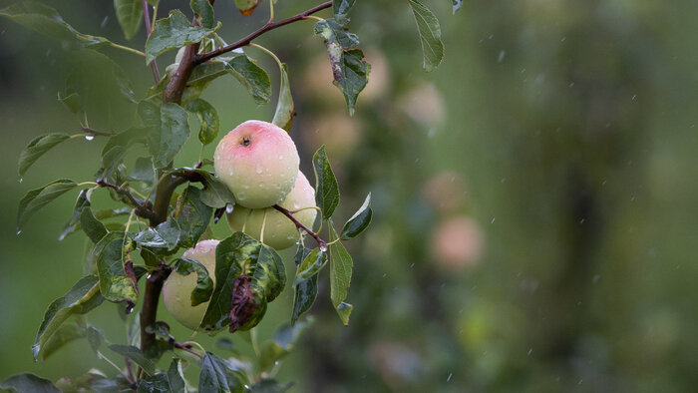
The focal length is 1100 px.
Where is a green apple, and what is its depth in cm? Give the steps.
Location: (277, 219)
Endpoints: (232, 230), (314, 201)
Span in pixels = sqrt((314 - 232)^2 + (230 - 201)^2) = 87 px
Physical span ≈ 6.6 cm
Depth = focal length * physical span / span in pixels = 1100 * 6.6 / 87 = 83.4 cm
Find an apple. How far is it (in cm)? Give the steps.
Location: (187, 284)
Endpoints: (177, 321), (205, 240)
Span in pixels = sqrt((205 - 177)^2 + (321 - 240)^2) = 86 px
Physical span ≈ 6.5 cm
Depth = focal length * physical span / span in pixels = 1100 * 6.5 / 86 = 83.1 cm
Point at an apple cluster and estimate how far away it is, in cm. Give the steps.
Location: (252, 211)
Endpoints: (180, 321), (288, 136)
Span in pixels = sqrt((288 - 180)^2 + (321 - 136)^2) = 214 px
Physical span ≈ 16.0 cm
Depth = focal length * physical span / span in pixels = 1100 * 16.0 / 214 = 82.2 cm
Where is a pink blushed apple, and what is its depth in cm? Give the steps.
Location: (257, 164)
Endpoints: (241, 124), (272, 204)
Span in pixels = sqrt((272 - 241)^2 + (204 - 124)^2) = 86 px
Physical span ≈ 6.4 cm
Depth = focal length * physical span / span in pixels = 1100 * 6.4 / 86 = 81.9 cm
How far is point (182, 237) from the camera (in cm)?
77.9
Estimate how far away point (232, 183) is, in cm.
80.2
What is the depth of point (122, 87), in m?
0.82
